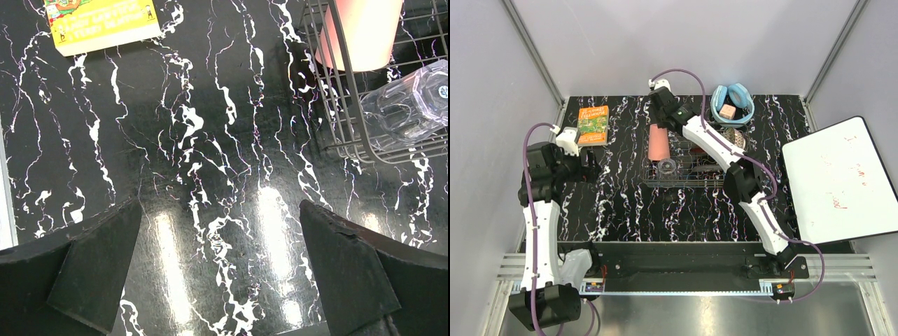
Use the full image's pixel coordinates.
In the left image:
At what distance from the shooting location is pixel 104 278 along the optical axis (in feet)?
0.34

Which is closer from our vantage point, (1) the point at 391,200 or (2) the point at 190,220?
(2) the point at 190,220

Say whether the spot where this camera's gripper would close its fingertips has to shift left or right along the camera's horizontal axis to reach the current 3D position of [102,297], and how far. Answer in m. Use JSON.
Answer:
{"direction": "left", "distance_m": 0.045}

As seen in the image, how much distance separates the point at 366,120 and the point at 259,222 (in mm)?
183

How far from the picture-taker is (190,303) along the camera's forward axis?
1.103ft

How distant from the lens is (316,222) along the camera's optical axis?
124 millimetres

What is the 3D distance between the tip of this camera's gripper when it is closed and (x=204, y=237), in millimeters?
208

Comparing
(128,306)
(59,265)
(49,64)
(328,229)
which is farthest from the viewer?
(49,64)

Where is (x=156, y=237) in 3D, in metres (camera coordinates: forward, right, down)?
(0.341, -0.086, 0.083)

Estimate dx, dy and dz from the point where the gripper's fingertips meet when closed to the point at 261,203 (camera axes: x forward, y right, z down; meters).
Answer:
(0.206, 0.049, 0.023)

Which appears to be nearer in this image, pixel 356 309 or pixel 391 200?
pixel 356 309

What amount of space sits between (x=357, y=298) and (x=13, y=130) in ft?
1.34

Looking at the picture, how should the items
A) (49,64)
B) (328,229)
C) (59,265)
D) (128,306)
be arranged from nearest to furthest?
(59,265) < (328,229) < (128,306) < (49,64)

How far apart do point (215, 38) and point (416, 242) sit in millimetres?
392

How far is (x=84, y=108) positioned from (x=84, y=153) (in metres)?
0.06

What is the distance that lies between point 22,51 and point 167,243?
1.019 ft

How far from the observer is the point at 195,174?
35.3 centimetres

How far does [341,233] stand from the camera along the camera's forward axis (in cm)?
9.9

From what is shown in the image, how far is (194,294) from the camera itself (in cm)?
33.8

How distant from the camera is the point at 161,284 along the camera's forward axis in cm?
33.6

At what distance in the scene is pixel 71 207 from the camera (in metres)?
0.34

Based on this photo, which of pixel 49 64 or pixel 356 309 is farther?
pixel 49 64

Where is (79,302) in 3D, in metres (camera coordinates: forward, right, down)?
(0.086, -0.047, 0.042)

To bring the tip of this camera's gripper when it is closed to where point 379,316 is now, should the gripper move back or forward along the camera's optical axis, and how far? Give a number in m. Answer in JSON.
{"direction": "back", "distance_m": 0.074}

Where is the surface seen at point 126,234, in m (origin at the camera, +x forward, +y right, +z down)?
(0.126, -0.046, 0.029)

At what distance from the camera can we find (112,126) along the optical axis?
35.0cm
